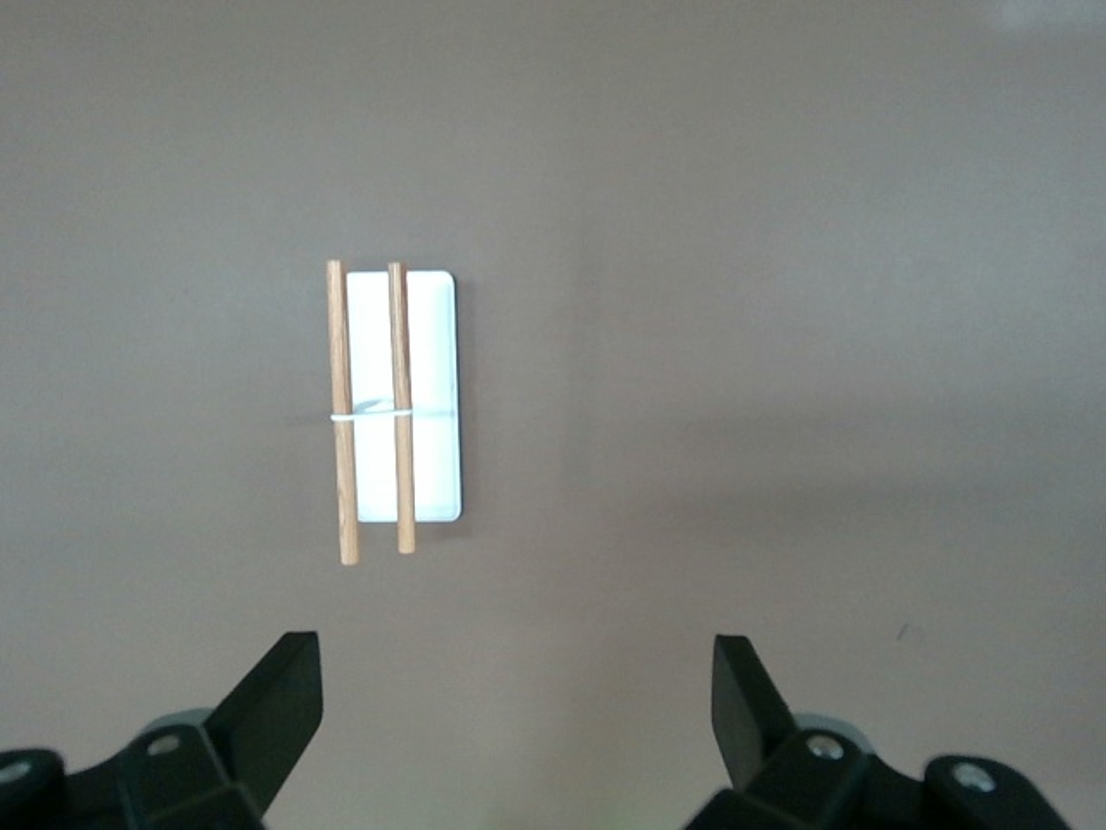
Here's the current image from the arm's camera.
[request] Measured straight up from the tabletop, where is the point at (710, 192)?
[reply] 0.0 cm
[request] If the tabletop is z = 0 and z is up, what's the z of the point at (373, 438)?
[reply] 5.1 cm
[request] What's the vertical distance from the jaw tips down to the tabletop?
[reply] 49.6 cm
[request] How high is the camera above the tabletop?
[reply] 65.2 cm
